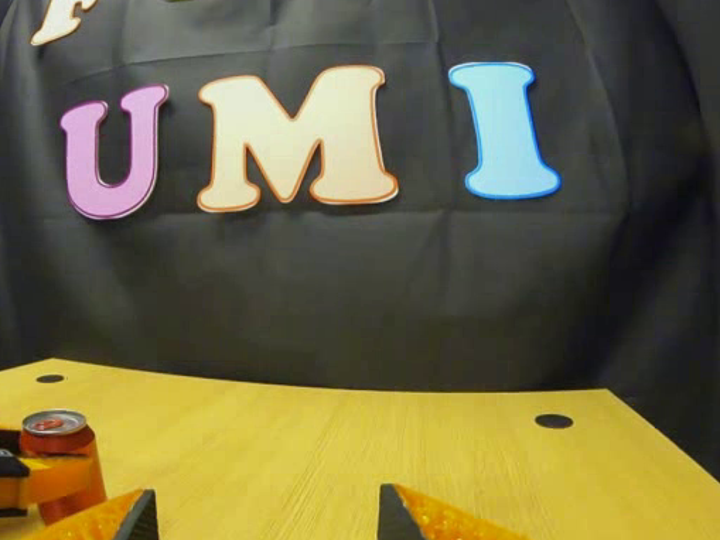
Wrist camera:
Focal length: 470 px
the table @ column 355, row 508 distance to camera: 34.8 cm.
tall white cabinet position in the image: Tall white cabinet not found.
